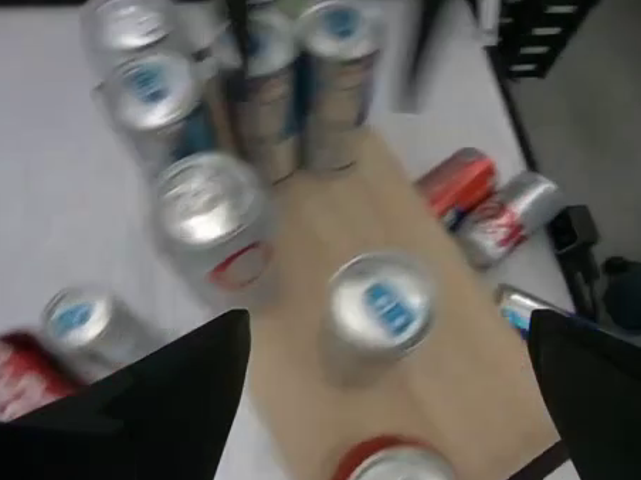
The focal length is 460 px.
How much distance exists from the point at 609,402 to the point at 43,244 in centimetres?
55.6

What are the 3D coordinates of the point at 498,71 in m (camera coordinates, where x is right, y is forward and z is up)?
(0.253, 0.643, 0.240)

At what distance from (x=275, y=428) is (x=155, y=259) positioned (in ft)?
0.883

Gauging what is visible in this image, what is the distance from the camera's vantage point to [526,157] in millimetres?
586

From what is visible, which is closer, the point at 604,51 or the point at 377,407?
the point at 377,407

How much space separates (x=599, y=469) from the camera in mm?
77

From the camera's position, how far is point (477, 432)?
12.30 inches

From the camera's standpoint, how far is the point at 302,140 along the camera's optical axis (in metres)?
0.357

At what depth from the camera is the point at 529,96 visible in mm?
1688

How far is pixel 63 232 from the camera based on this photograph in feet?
1.686

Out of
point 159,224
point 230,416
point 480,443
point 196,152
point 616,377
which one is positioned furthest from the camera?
point 480,443

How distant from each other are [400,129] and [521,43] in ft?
1.257

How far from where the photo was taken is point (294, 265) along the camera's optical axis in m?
0.356

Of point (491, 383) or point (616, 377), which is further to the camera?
point (491, 383)

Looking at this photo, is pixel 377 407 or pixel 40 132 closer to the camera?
pixel 377 407

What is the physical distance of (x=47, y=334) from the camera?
1.117 ft

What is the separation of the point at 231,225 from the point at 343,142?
143 millimetres

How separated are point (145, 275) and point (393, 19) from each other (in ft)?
1.628

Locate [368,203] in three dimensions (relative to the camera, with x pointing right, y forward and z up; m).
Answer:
(0.040, 0.381, 0.031)

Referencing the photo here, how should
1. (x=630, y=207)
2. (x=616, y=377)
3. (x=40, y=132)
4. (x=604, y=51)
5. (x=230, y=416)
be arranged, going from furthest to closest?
(x=604, y=51) > (x=630, y=207) > (x=40, y=132) > (x=230, y=416) > (x=616, y=377)

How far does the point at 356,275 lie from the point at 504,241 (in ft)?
1.022

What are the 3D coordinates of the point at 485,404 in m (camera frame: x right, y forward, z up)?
(0.118, 0.320, -0.118)

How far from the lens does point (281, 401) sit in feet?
1.035
